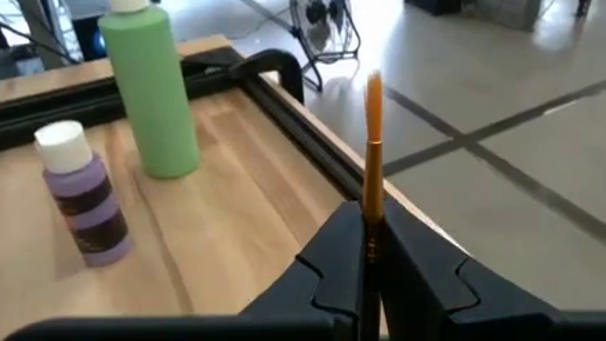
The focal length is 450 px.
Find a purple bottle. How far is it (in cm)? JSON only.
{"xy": [76, 174], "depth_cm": 27.0}
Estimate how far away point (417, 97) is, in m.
2.273
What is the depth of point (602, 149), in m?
1.861
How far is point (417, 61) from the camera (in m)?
2.619
